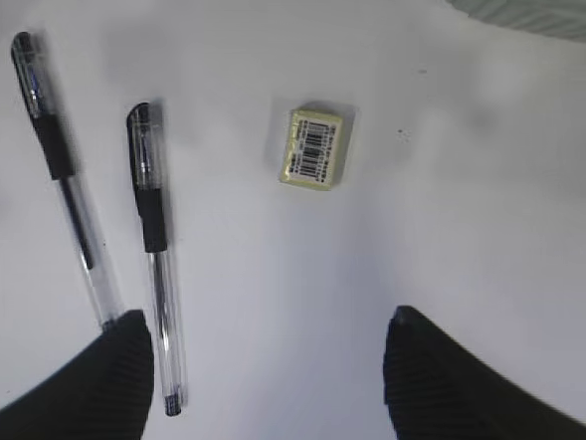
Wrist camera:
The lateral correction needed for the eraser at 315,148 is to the right.
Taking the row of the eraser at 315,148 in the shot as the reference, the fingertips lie below it.
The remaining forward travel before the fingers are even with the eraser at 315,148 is 9.6 cm.
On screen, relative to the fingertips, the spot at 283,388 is lower.
